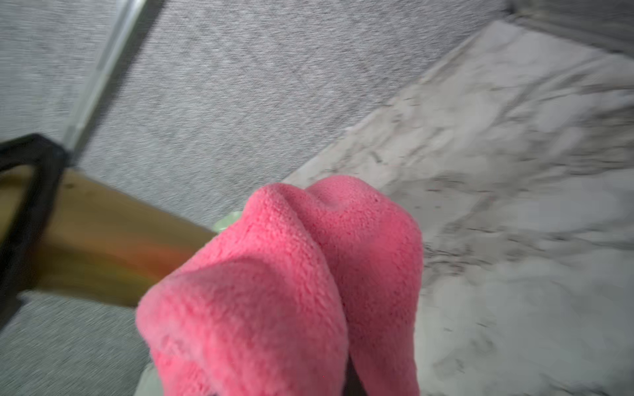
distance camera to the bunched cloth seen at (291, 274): 7cm
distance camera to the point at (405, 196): 35cm
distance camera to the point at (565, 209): 22cm
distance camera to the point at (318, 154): 62cm
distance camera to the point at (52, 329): 58cm
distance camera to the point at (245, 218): 8cm
